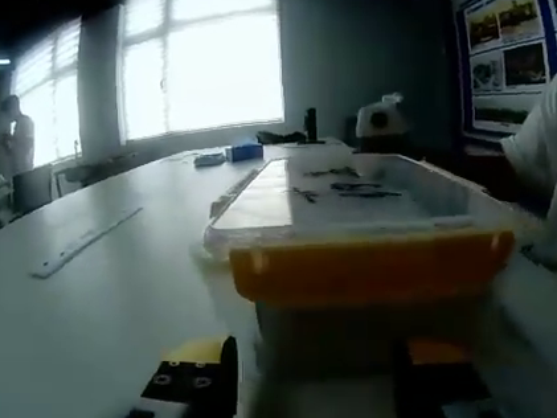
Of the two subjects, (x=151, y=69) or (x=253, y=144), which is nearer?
(x=253, y=144)

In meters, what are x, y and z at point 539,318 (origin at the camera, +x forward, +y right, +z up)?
(0.127, 0.187, -0.083)

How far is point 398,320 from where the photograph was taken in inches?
6.83

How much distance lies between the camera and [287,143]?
171.2cm

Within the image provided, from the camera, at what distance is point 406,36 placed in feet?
6.576

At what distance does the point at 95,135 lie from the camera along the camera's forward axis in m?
2.687

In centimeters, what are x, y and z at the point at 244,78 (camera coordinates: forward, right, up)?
(241.8, -35.5, 120.6)

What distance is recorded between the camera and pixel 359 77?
222.3 cm

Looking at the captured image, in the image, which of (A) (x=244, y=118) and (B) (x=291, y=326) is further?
(A) (x=244, y=118)

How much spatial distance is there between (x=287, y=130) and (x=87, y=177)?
2244 millimetres

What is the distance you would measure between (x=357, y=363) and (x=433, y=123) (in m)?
2.627

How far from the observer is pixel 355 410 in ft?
0.370

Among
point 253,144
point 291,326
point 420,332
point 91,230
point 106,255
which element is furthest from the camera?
point 253,144

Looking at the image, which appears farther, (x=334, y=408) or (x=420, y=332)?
(x=420, y=332)

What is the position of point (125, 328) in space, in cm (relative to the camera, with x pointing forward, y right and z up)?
(19.2, -13.1, -9.6)

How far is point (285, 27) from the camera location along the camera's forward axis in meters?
2.192

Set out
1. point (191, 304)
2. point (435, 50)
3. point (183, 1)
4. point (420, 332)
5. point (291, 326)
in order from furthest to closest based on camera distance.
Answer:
point (183, 1) > point (435, 50) > point (191, 304) > point (291, 326) > point (420, 332)

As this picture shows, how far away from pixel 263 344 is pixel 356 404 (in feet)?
0.245

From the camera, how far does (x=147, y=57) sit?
244.1cm

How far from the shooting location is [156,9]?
226.7cm

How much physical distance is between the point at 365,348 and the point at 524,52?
196.7cm

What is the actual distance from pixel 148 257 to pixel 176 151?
2577mm

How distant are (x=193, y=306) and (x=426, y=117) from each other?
2604 millimetres
